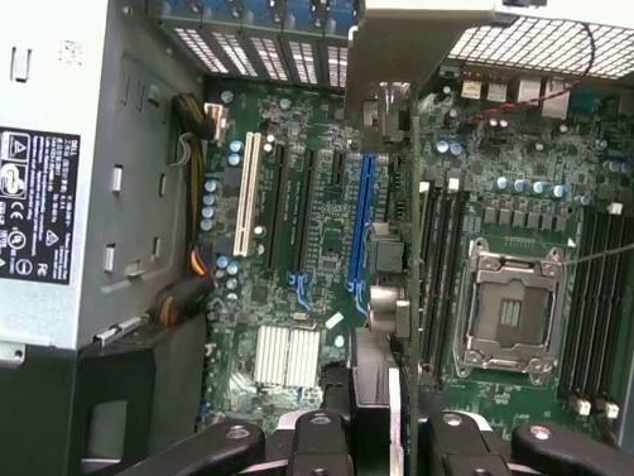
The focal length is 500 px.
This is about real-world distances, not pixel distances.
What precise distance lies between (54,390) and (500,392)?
288 mm

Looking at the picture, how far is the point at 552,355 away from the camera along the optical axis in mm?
353

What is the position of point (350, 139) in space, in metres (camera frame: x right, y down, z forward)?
(0.024, -0.070, 0.354)

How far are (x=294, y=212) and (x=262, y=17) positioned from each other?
0.145m

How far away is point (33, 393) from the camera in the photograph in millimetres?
223

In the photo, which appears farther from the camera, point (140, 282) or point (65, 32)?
point (140, 282)

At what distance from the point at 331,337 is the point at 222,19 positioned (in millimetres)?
220

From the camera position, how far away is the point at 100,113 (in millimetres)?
220

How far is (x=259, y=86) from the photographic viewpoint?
356 millimetres

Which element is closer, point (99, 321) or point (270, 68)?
point (99, 321)

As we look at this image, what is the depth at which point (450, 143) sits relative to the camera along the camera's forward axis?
0.351 metres

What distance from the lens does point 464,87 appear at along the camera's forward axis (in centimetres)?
33.4

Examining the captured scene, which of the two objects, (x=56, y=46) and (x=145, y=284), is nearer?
(x=56, y=46)

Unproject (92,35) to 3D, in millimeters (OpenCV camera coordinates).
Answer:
(-94, -85, 214)

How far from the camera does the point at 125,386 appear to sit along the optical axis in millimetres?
241

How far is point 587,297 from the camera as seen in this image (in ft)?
1.136

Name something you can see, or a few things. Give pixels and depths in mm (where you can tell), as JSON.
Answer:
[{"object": "CPU socket", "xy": [509, 311], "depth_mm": 352}, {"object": "gpu", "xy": [380, 155]}]

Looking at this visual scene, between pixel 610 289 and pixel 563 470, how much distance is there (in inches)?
12.13
